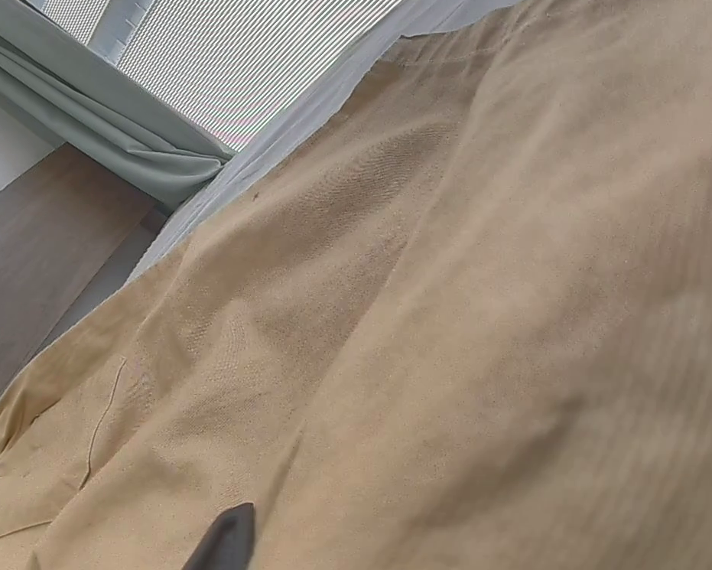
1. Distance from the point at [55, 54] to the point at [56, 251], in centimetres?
61.4 centimetres
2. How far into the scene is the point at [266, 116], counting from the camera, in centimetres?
About 112.6 centimetres.
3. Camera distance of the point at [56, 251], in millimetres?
Depth: 908 millimetres.
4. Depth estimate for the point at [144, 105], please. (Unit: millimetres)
I'd say 1026 millimetres.
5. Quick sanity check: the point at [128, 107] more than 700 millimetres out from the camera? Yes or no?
Yes
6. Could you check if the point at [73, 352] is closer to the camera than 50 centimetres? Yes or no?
Yes
